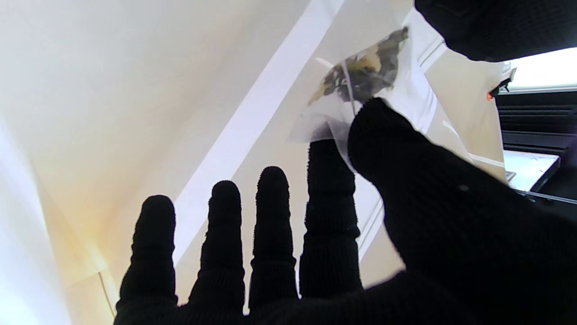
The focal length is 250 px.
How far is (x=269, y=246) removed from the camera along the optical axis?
4.96 inches

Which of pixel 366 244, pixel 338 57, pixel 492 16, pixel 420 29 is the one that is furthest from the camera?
pixel 420 29

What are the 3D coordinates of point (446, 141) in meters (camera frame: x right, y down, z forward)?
(0.449, -0.065, 0.654)

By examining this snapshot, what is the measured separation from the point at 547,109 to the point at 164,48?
11.098 ft

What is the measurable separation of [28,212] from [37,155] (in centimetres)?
7.3

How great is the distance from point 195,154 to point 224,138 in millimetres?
50

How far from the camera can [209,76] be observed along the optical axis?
1.211ft

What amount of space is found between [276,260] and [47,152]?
0.345m

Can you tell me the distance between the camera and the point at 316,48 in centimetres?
42.6

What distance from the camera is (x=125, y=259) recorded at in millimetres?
350

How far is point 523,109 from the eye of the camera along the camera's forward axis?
244.0 cm

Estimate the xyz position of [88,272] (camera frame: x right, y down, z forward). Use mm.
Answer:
(-260, 146, 333)

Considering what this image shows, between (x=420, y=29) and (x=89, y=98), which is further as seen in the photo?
(x=420, y=29)

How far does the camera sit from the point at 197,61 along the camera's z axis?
36.1cm

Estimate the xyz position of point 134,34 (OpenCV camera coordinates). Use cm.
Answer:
(-19.3, -17.5, 32.6)

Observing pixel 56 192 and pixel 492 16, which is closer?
pixel 492 16

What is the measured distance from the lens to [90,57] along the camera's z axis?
0.311 m

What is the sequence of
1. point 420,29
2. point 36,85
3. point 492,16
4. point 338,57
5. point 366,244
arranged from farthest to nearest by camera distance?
1. point 420,29
2. point 366,244
3. point 338,57
4. point 36,85
5. point 492,16

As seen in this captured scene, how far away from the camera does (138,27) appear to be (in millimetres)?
327

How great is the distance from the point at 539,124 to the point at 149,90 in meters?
3.340

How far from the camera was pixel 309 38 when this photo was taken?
41.9cm

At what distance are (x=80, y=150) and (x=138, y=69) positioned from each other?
0.428 feet
